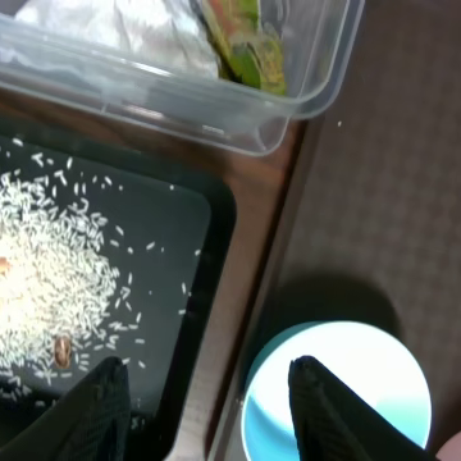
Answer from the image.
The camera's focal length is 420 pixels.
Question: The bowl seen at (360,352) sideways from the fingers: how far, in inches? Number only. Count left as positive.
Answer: -4.2

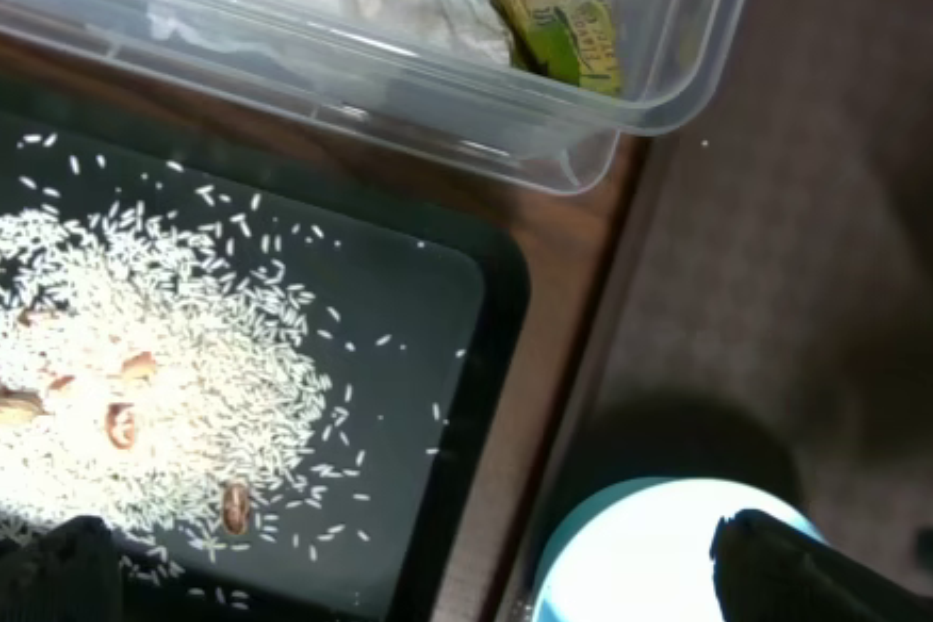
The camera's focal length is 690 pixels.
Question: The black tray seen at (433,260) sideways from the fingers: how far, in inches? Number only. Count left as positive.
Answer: -0.4

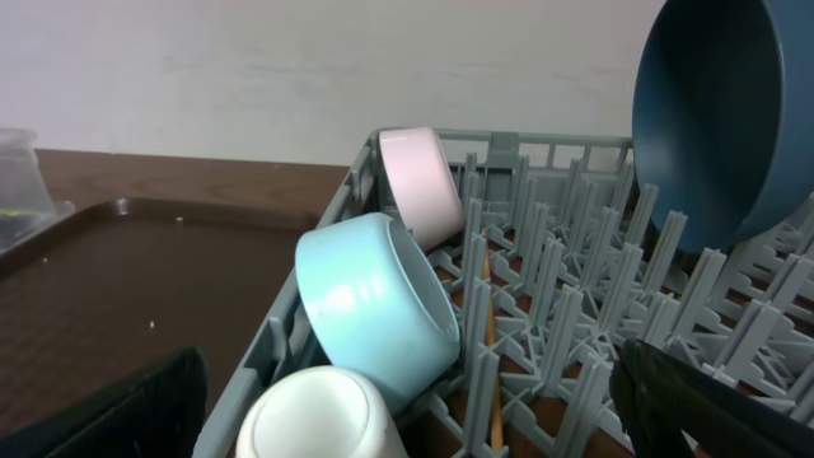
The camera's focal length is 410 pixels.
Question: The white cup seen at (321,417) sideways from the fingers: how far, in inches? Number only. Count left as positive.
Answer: 1.3

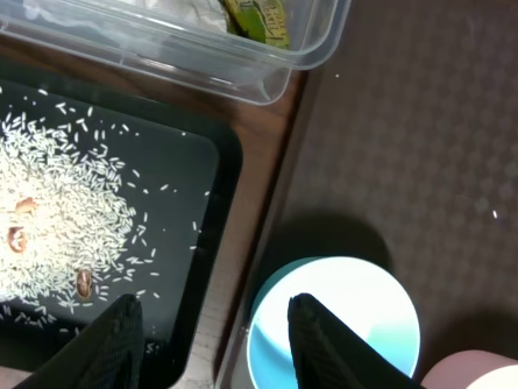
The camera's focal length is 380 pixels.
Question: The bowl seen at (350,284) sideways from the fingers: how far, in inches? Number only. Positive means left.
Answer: -4.2

